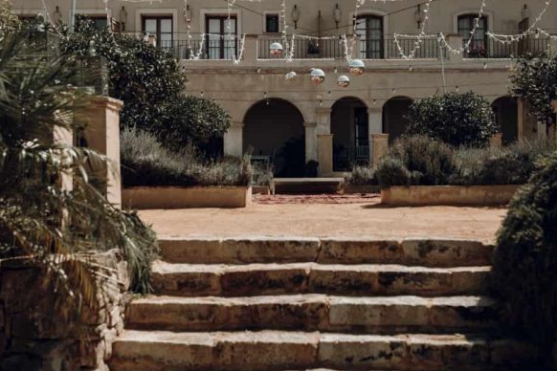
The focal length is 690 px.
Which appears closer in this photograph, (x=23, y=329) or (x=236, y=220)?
(x=23, y=329)

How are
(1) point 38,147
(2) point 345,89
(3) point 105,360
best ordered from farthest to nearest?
1. (2) point 345,89
2. (3) point 105,360
3. (1) point 38,147

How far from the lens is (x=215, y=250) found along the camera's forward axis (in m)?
6.99

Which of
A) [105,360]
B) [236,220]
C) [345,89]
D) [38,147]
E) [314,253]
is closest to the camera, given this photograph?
[38,147]

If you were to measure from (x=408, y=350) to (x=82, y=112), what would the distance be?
3.23 meters

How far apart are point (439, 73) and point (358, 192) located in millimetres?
9196

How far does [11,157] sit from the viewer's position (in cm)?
478

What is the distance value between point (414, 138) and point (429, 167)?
1.07 metres

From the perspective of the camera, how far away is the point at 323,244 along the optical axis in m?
6.95

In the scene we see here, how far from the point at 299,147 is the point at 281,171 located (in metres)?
1.30

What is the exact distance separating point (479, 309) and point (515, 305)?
334 mm

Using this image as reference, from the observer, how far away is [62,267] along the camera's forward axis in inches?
195

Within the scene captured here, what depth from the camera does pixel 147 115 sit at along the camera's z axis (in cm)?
1526

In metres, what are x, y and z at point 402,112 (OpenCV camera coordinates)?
(4.58, -2.70, 25.24)

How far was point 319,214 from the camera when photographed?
34.2ft

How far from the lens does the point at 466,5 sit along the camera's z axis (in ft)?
82.1

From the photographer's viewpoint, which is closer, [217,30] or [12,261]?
[12,261]

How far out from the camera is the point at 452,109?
18.5 m

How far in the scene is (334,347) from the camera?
573 centimetres

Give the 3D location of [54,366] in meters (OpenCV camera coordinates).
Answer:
(-1.77, 1.43, 5.55)

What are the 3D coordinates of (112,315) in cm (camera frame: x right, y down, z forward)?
(-140, 110, 591)

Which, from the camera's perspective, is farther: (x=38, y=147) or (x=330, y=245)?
(x=330, y=245)

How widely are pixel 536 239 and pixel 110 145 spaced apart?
4272 millimetres
